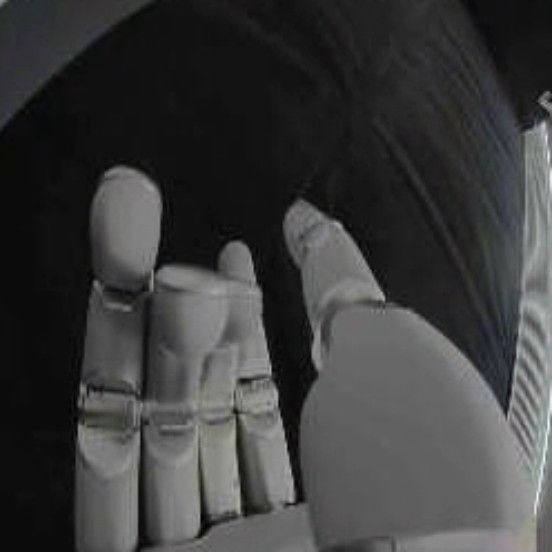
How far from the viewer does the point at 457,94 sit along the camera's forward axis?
1326 mm

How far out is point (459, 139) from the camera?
1246mm

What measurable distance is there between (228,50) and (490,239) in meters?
1.372

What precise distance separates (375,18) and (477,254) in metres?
0.925

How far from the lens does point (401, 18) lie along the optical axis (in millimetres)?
1155

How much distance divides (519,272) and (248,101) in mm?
1785

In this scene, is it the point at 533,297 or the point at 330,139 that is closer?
the point at 330,139

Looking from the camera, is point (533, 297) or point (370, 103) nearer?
point (370, 103)

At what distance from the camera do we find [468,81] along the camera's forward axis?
145.1cm

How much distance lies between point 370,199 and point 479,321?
2.457ft

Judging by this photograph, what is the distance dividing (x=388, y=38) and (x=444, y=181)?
1.714 ft

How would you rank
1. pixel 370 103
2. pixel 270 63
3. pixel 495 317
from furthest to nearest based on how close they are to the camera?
pixel 495 317, pixel 370 103, pixel 270 63

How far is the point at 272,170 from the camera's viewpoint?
67.9 cm

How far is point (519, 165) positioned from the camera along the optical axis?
1799 millimetres

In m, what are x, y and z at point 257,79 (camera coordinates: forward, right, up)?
(0.697, -0.049, 0.394)

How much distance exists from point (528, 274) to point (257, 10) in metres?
1.879

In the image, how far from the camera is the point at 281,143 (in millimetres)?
706

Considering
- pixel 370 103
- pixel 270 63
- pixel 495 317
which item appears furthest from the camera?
pixel 495 317

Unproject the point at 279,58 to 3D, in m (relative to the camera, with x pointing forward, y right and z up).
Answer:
(0.746, 0.005, 0.472)

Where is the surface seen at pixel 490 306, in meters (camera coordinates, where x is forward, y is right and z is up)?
(1.204, 1.024, -0.082)

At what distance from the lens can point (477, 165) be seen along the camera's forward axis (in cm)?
131.6

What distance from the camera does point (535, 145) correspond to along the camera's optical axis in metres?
1.943

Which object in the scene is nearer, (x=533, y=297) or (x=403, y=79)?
(x=403, y=79)
